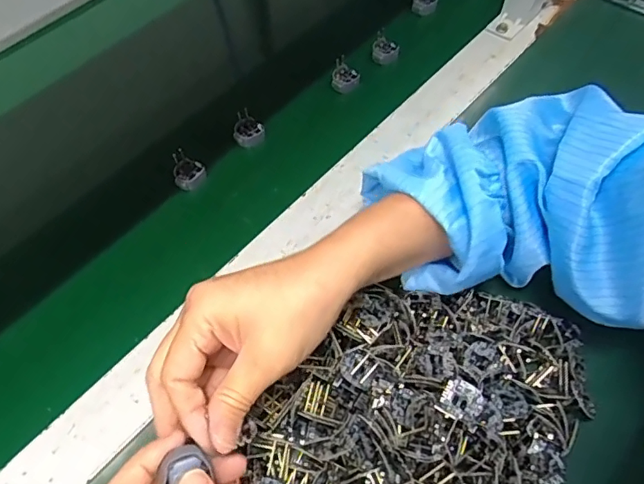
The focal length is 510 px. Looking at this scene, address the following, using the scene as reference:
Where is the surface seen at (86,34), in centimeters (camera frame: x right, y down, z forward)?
(-36.4, -32.1, 76.1)

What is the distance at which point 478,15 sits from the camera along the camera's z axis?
0.65 m

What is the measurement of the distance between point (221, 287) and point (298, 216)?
0.17 metres

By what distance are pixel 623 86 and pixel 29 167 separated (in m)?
0.87

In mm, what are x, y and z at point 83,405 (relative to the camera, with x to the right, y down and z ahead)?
(-167, 114, 353)

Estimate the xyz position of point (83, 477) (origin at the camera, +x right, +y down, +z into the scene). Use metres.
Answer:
(-0.155, 0.153, 0.329)

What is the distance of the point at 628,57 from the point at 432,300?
40.6 cm

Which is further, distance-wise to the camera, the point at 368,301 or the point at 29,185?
the point at 29,185

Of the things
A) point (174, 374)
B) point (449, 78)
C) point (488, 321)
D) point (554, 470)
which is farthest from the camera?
point (449, 78)

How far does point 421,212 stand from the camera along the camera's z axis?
12.59 inches

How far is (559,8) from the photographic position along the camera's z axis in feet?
1.81

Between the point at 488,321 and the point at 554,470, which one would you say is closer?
the point at 554,470

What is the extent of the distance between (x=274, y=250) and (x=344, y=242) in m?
0.13

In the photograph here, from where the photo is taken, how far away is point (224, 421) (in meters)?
0.27

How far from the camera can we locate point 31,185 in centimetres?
84.9

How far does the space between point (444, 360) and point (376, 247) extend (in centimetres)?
9.4

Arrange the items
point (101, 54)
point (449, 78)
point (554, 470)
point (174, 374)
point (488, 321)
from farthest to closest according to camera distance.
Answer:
point (101, 54) > point (449, 78) > point (488, 321) > point (554, 470) > point (174, 374)

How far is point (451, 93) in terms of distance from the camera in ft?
1.65

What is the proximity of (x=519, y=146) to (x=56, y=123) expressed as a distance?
29.92 inches

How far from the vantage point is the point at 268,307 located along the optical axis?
0.27m

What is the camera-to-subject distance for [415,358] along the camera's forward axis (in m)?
0.35

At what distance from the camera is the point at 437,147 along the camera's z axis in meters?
0.35

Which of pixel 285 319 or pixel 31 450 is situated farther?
pixel 31 450
